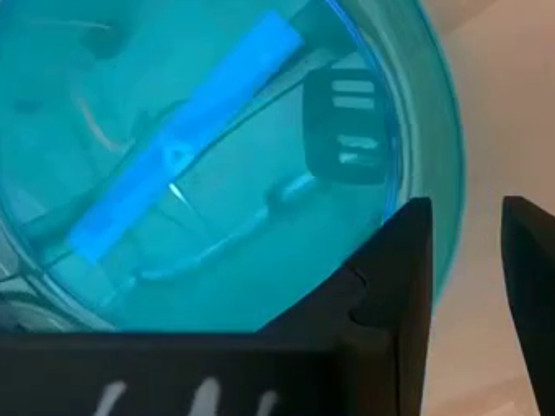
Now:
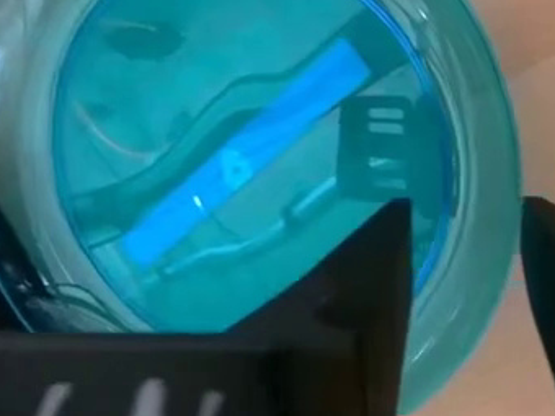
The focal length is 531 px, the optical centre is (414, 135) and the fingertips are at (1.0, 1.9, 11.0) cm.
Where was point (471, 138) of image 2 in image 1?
[409, 104]
